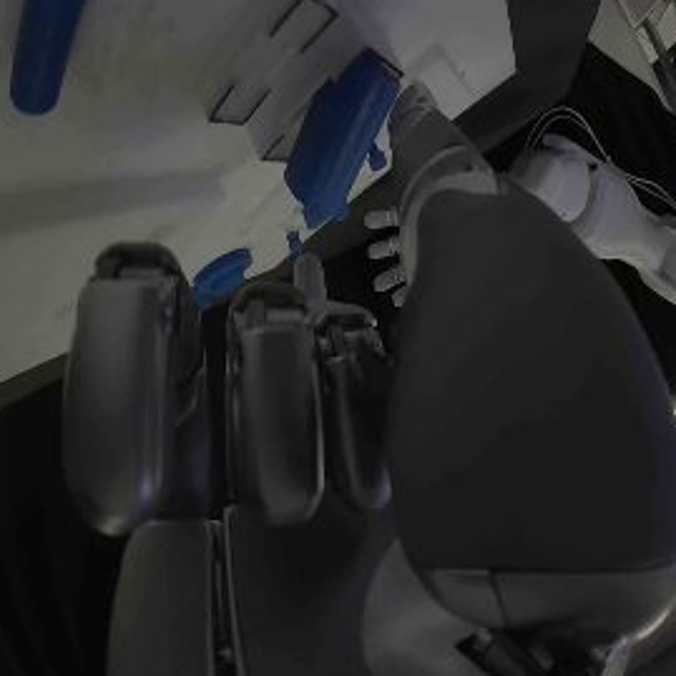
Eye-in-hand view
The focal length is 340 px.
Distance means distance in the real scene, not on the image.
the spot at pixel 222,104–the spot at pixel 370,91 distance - 5.6 centimeters
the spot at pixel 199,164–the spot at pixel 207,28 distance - 6.9 centimeters
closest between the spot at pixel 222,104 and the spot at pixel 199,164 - the spot at pixel 222,104
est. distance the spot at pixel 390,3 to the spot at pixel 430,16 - 3.2 centimeters
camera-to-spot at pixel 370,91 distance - 11.3 centimeters
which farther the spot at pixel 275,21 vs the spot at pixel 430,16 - the spot at pixel 430,16
